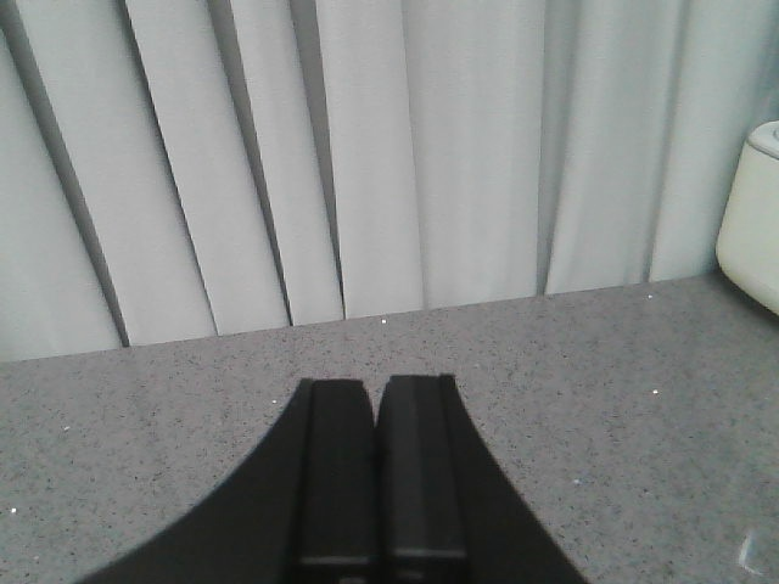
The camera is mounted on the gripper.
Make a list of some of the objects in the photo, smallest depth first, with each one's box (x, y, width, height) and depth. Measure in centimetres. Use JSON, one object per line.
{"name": "white curtain", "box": [0, 0, 779, 360], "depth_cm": 57.6}
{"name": "white rounded container", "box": [717, 122, 62, 192], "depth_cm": 61.6}

